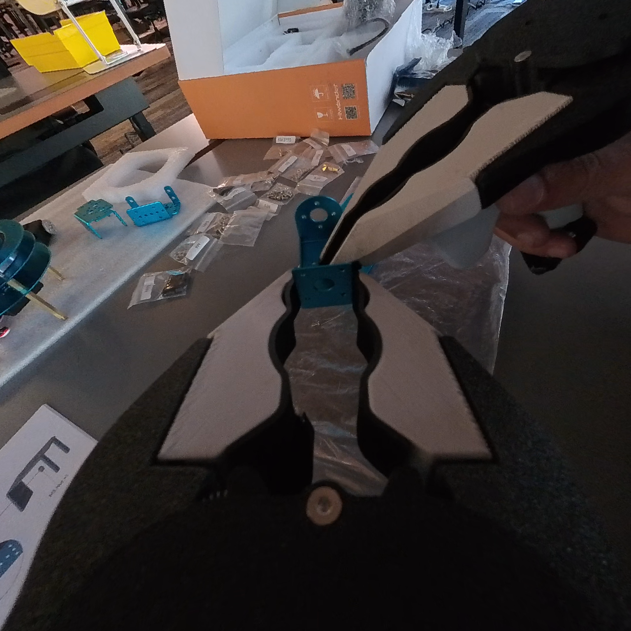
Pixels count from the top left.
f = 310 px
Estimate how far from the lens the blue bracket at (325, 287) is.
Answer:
13.1 cm.
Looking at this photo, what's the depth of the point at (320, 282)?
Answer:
12.7 cm.
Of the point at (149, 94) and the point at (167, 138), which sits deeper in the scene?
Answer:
The point at (149, 94).
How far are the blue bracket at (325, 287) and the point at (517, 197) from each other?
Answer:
8.8 cm.
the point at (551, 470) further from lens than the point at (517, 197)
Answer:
No.
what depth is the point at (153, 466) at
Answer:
6.4 cm.
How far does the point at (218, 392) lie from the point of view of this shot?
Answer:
7.8 cm.
